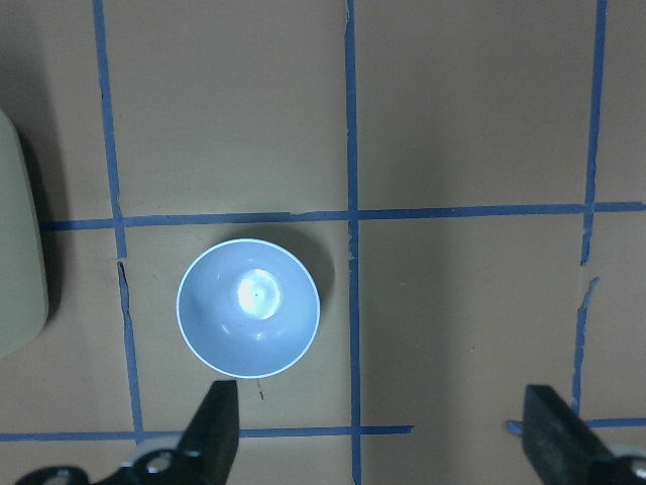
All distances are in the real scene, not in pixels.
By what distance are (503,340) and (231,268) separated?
29.8cm

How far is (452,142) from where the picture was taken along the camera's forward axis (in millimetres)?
467

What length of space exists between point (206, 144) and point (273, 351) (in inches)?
8.58

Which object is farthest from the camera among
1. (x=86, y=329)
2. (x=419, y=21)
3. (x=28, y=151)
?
(x=86, y=329)

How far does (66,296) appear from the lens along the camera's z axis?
50.3cm

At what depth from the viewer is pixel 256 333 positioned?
49.7 centimetres

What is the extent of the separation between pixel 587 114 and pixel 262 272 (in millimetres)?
357

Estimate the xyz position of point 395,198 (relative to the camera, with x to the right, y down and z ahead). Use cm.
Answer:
(6.5, -4.3, 48.0)

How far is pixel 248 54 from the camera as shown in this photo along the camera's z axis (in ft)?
1.48

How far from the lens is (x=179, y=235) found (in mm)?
491

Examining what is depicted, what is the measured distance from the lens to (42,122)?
1.532ft

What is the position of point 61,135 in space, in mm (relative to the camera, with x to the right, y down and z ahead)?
(-269, -105, 470)

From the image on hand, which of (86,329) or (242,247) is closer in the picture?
(242,247)

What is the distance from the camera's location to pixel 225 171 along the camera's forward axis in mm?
477

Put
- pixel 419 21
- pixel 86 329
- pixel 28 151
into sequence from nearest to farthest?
pixel 419 21 → pixel 28 151 → pixel 86 329

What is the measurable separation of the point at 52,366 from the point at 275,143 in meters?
0.35

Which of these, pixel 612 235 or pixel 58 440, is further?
pixel 58 440

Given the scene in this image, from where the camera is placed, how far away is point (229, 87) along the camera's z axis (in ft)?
1.50

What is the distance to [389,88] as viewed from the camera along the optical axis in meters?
0.46

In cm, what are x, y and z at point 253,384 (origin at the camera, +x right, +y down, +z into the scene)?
(-8.5, 15.9, 52.3)

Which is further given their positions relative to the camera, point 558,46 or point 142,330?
point 142,330

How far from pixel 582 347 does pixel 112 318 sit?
1.667ft

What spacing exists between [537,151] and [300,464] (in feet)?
1.39
